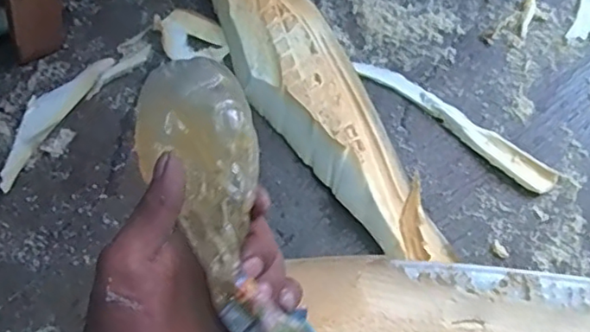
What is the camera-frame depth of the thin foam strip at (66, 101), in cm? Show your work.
Edge pixels: (0, 187), (149, 44)
True size across the line of sight: about 24.5 cm
Size in pixels = sqrt((149 - 0)^2 + (187 - 44)^2) = 207 px
Focal length: about 610 px
Depth = focal length * true size / size in pixels = 610 * 24.5 / 207 = 72.2 cm
